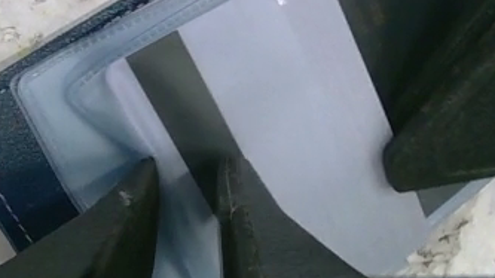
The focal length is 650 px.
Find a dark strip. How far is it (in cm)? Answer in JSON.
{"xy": [162, 64], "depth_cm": 14.5}
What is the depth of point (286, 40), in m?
0.15
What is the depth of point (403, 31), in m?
0.18
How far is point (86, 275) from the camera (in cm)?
8.0
